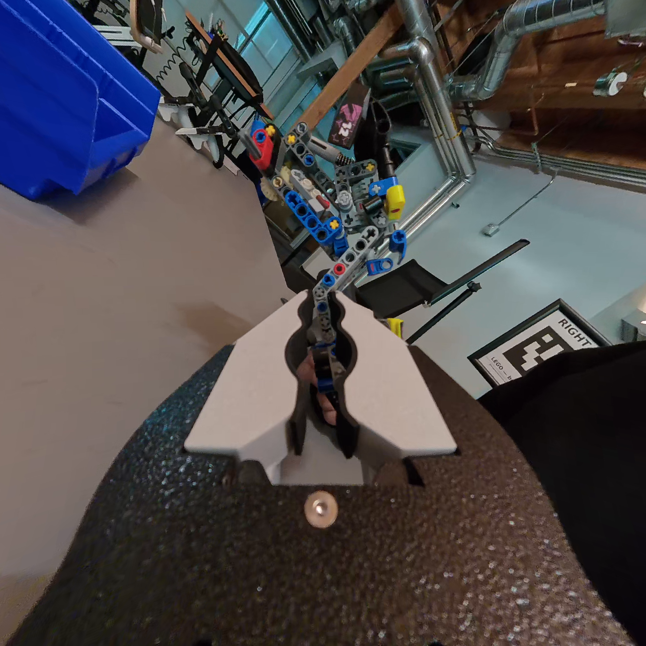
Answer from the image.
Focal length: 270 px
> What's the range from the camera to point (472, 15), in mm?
2968 mm
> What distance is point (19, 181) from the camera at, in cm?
19.1 cm
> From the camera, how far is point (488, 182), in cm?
340.5 cm
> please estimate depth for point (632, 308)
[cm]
221.3 cm
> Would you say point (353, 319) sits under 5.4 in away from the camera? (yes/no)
Yes
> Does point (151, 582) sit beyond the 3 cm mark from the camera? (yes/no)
Yes
